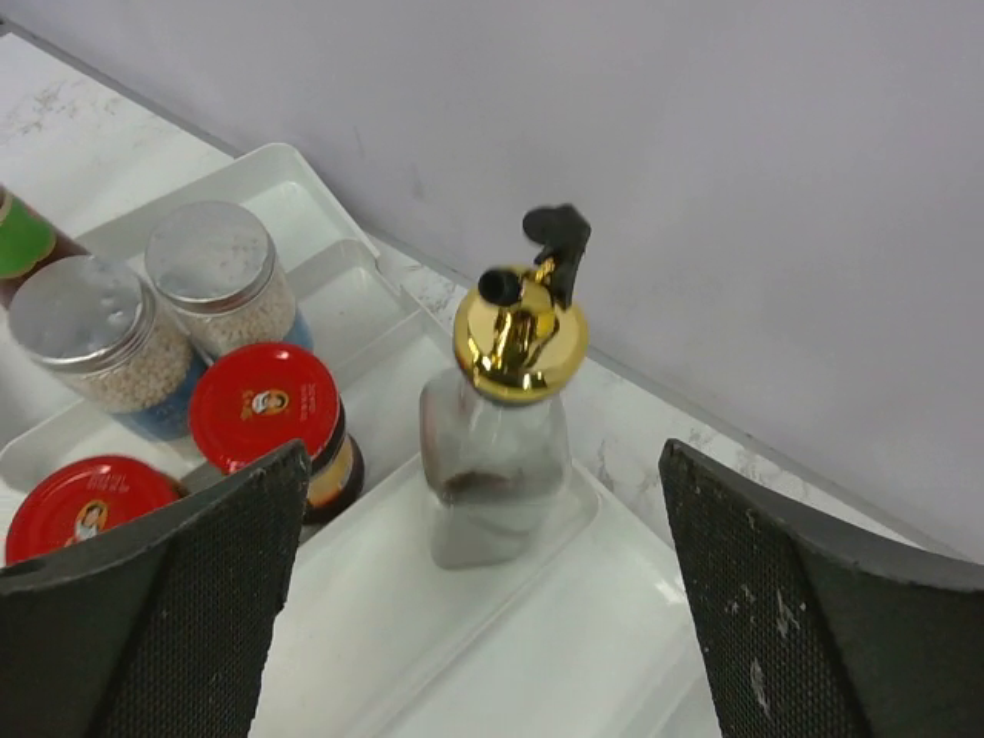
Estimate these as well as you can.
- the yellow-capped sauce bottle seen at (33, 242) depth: 0.297 metres.
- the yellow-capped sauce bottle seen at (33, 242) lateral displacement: Left by 0.225 metres.
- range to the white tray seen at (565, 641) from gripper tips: 0.267 metres.
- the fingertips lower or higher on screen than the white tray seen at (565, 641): Higher.
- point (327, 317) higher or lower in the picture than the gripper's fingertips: Higher.
